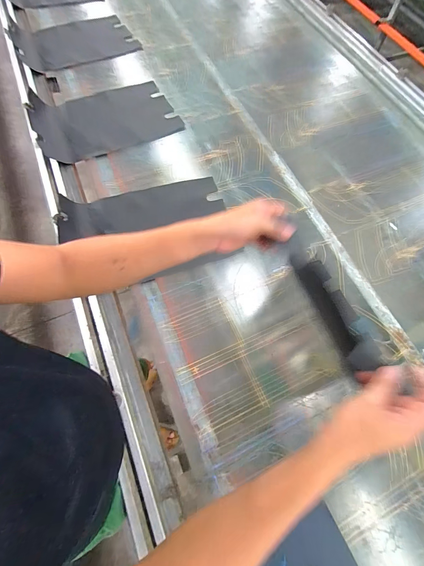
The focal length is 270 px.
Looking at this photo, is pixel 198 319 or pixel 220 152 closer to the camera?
pixel 198 319

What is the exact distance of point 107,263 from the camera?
402 millimetres

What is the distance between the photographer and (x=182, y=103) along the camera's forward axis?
1.023 metres

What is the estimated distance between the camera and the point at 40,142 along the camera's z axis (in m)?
0.857

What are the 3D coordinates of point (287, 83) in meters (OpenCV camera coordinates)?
(0.304, -0.784, 1.034)

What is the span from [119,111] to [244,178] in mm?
538

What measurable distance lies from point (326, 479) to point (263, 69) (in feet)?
4.378

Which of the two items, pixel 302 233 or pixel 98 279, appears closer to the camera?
pixel 98 279

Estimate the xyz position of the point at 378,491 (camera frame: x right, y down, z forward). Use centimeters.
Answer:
(34.8, 43.4, 52.3)

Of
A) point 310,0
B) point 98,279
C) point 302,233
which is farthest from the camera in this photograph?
point 310,0

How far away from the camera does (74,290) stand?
1.333ft

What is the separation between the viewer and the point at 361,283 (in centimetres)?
72.3

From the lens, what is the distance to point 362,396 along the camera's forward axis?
0.965 ft

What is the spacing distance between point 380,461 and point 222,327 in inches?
18.02

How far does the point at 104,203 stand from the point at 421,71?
2581mm

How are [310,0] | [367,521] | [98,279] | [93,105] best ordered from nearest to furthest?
[98,279], [367,521], [93,105], [310,0]

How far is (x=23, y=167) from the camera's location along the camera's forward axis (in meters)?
1.827

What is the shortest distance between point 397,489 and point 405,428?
0.407m

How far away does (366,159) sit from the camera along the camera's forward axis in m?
0.888

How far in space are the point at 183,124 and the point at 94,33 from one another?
670 mm

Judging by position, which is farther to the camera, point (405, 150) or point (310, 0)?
point (310, 0)

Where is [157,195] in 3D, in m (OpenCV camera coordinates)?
(-0.162, -0.268, 0.848)

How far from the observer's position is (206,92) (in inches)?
40.50
